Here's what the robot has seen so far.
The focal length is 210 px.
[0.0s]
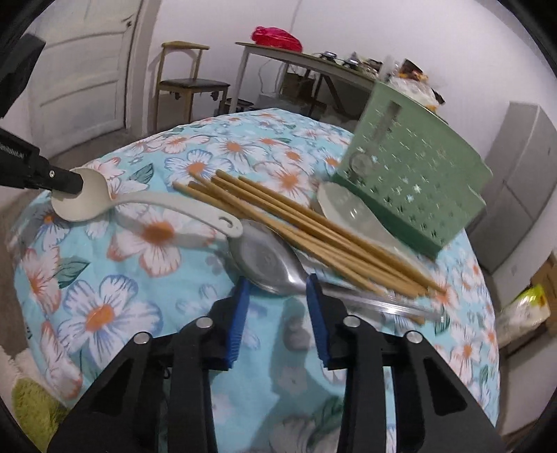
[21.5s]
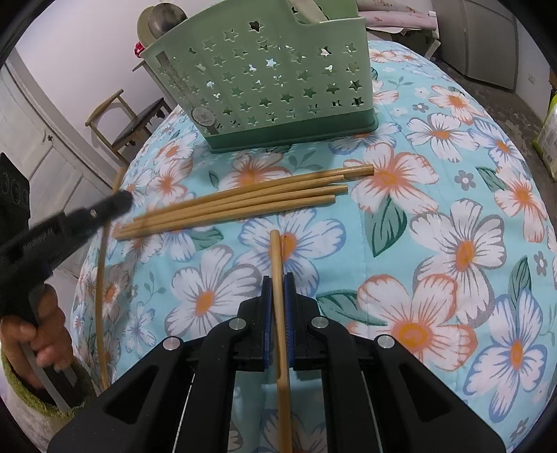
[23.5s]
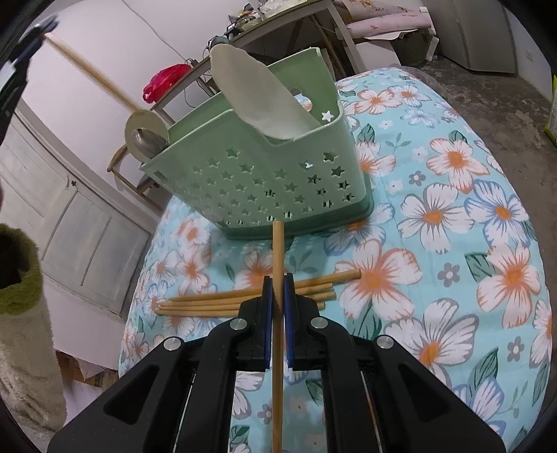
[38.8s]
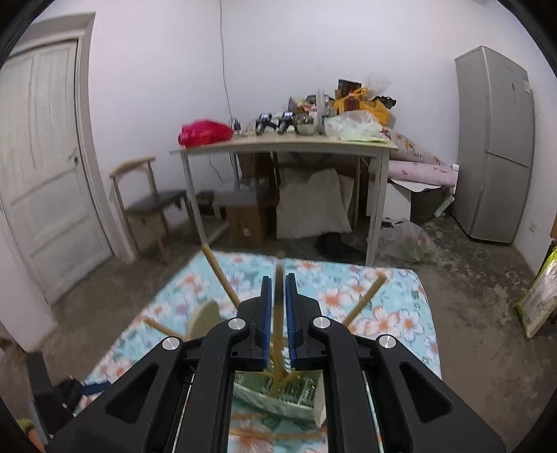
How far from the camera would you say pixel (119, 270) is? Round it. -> 1.28 m.
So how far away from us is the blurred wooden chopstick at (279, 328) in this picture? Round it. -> 0.11 m.
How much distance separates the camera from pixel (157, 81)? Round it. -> 1.27 m.
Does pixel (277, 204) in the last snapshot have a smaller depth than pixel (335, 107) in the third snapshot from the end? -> No.
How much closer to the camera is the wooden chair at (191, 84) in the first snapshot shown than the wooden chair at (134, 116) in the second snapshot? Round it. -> 0.19 m.
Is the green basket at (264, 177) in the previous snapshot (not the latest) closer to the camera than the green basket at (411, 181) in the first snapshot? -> Yes.
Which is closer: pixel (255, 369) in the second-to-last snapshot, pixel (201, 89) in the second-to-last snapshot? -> Pixel (255, 369) in the second-to-last snapshot.
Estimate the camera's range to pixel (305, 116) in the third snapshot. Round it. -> 0.14 m.
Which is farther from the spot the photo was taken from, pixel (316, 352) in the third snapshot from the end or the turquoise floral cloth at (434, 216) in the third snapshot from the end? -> The turquoise floral cloth at (434, 216) in the third snapshot from the end.
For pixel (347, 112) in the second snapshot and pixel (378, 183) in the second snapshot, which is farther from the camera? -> Pixel (347, 112) in the second snapshot.
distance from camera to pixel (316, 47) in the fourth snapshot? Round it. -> 1.48 m.
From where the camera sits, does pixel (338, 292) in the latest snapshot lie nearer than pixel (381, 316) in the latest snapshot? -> No.
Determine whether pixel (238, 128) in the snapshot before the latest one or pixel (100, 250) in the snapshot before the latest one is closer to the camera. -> Pixel (238, 128) in the snapshot before the latest one.
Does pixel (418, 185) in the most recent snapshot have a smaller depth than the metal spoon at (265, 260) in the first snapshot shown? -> No.
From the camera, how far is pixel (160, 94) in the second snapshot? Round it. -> 1.40 m.
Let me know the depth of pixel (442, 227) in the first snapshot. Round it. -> 0.20 m.
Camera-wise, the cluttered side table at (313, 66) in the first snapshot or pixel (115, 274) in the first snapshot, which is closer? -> Pixel (115, 274) in the first snapshot.
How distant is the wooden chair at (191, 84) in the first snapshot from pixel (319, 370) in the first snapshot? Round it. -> 1.44 m.
